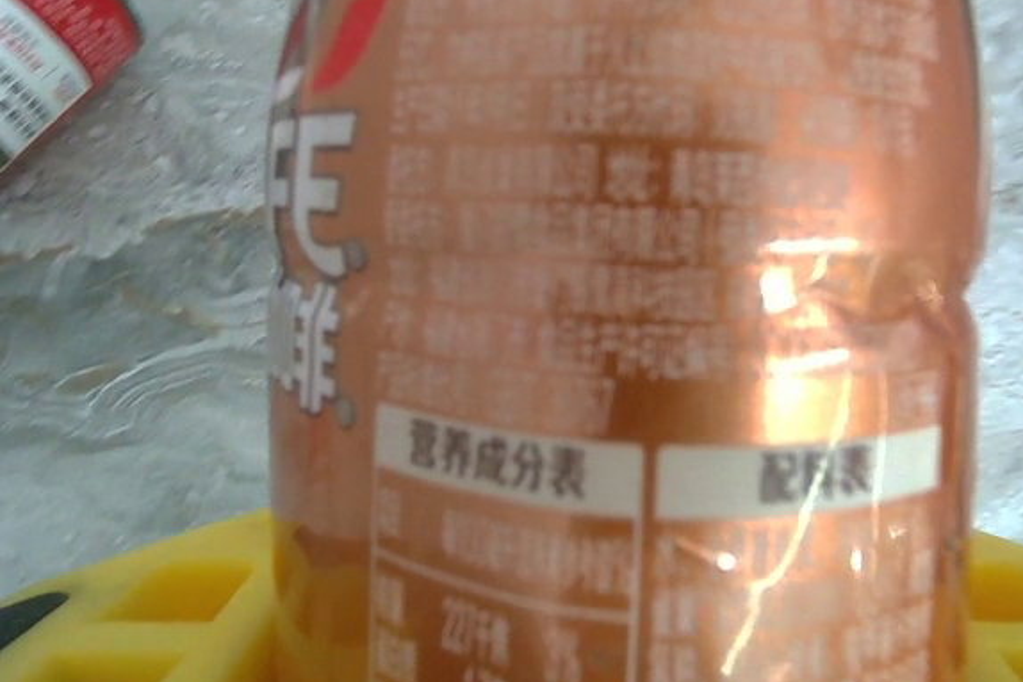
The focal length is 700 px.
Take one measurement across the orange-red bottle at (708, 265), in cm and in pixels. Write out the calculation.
Real span: about 5.8 cm
Endpoints: (282, 265), (973, 265)
Span in pixels = 973 - 282 = 691 px
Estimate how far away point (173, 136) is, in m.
0.20
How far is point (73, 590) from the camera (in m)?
0.06
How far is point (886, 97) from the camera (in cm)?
5.2
